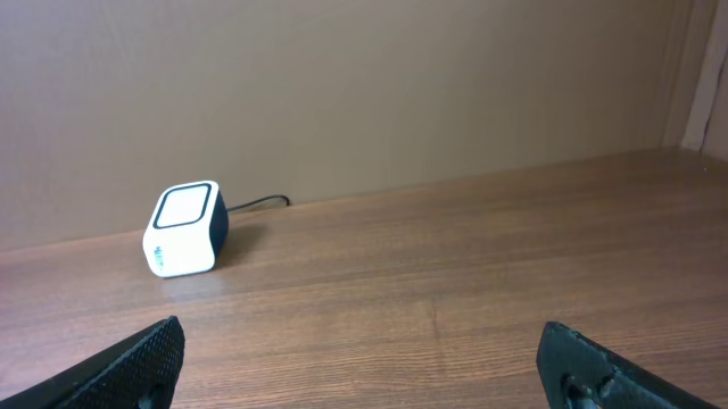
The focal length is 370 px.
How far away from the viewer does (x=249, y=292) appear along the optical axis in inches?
16.90

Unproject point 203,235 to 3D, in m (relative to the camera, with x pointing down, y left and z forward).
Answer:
(0.042, 0.200, 0.468)

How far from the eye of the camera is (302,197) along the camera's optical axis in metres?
0.628

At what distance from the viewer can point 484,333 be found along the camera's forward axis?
318mm

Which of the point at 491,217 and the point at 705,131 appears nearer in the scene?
the point at 491,217

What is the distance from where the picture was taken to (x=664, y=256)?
0.368 m

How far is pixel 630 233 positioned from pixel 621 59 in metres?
0.287

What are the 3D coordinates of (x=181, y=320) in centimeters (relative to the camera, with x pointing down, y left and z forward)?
(13.0, 19.7, 40.3)

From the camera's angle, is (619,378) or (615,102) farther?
(615,102)

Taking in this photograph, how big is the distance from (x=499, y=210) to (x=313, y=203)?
0.294 meters

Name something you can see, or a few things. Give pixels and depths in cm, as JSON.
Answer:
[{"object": "scanner", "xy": [187, 231], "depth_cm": 46.9}]

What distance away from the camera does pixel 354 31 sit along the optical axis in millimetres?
516

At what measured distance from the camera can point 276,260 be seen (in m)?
0.481

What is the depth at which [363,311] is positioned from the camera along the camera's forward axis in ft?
1.206

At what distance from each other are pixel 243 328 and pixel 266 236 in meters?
0.188

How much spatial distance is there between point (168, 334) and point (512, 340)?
0.957ft

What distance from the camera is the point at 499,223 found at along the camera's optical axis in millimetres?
472

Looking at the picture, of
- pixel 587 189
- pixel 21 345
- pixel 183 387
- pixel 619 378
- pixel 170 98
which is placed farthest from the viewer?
pixel 170 98
